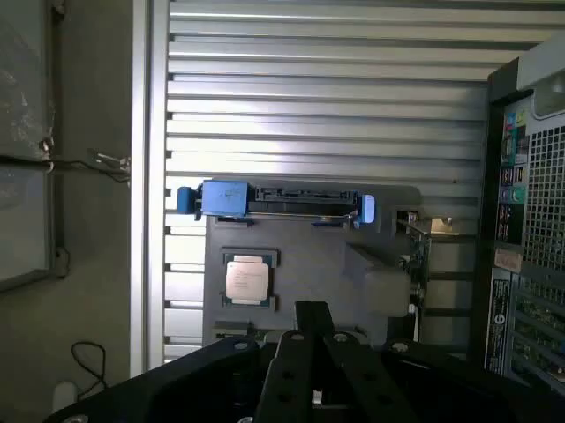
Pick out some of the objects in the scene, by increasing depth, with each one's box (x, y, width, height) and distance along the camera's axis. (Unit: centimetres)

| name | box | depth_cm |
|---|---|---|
| blue and black bracket | [177, 180, 199, 47] | 20.2 |
| black cable | [71, 341, 38, 58] | 125.7 |

